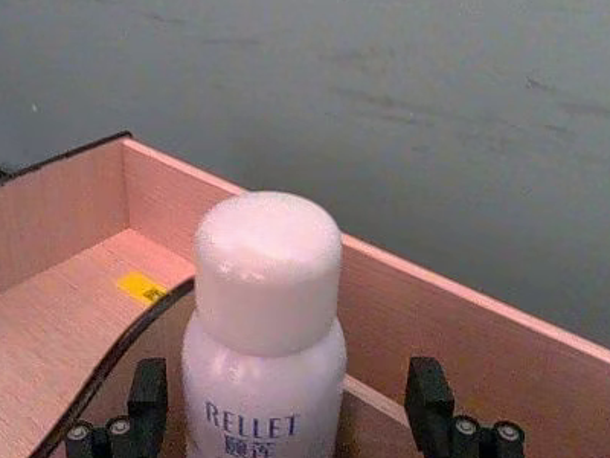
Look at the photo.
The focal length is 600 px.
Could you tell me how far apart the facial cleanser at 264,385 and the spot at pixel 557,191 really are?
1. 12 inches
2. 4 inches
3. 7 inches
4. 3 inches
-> 3
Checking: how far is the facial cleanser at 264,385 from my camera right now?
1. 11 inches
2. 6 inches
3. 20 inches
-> 2
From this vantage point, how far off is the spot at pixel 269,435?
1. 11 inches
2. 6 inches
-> 2
